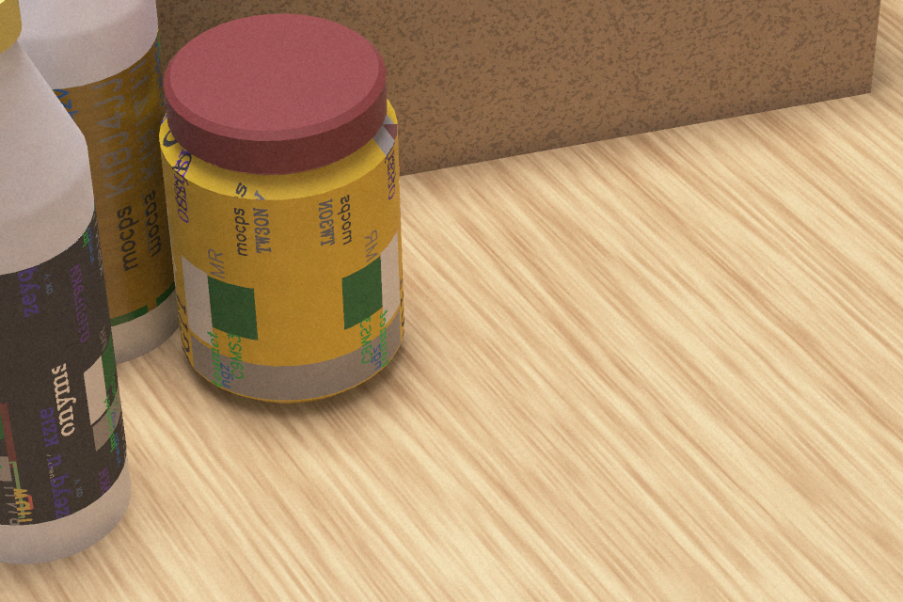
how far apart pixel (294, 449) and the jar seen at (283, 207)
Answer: 0.079m
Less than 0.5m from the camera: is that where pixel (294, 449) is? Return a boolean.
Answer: false
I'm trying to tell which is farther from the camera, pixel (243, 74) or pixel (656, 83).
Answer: pixel (656, 83)
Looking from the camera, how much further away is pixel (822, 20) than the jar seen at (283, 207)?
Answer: 0.149m
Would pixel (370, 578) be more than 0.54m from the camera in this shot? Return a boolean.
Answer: true
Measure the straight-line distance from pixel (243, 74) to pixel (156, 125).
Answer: 0.038m
